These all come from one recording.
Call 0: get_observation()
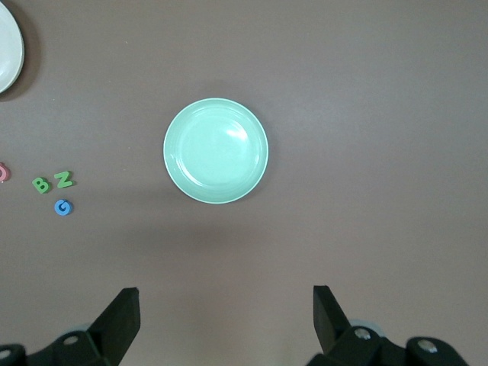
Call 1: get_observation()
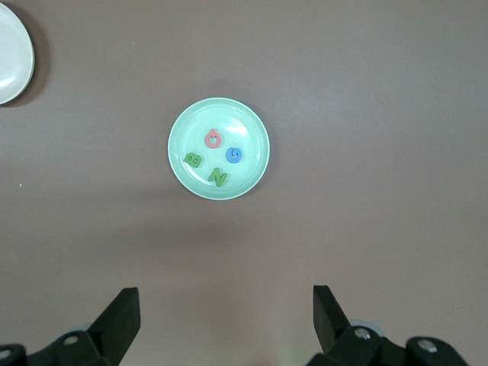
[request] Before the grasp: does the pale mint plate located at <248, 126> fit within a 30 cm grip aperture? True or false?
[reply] true
